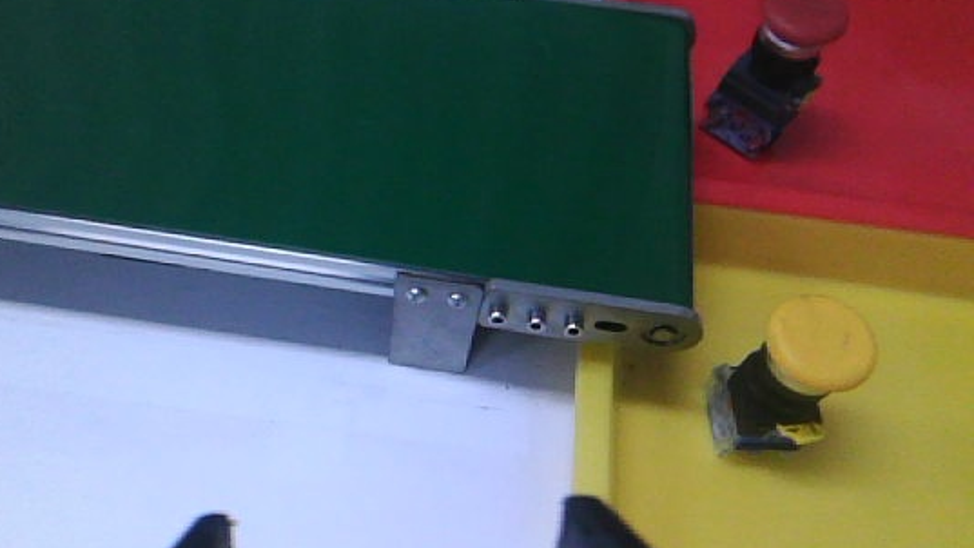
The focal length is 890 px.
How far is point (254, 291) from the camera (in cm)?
40.2
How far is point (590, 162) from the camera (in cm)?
35.5
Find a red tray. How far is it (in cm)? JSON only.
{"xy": [878, 151], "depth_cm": 45.3}
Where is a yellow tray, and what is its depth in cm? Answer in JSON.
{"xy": [835, 545], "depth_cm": 35.3}
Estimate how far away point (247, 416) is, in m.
0.37
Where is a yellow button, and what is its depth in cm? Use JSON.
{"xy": [822, 349], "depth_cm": 31.2}
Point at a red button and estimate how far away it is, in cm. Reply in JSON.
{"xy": [806, 13], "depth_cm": 39.0}
